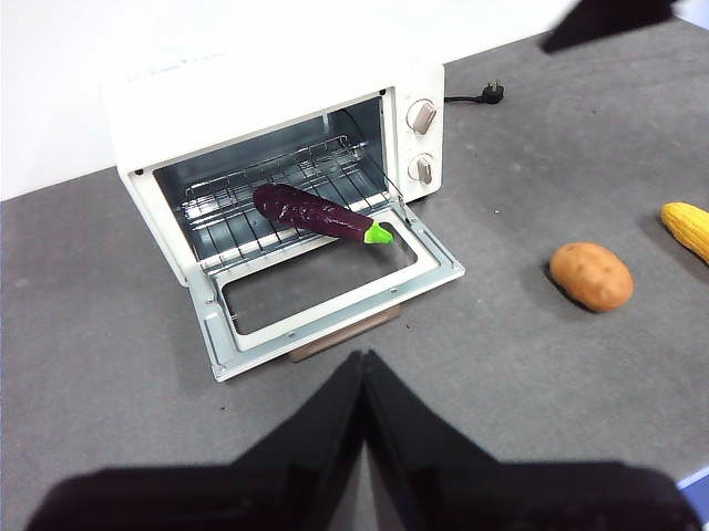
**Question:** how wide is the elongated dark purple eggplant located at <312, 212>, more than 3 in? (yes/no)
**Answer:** no

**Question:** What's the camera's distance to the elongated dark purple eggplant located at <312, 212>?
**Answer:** Maybe 56.6 cm.

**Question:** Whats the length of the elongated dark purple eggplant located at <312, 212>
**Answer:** My estimate is 17.3 cm.

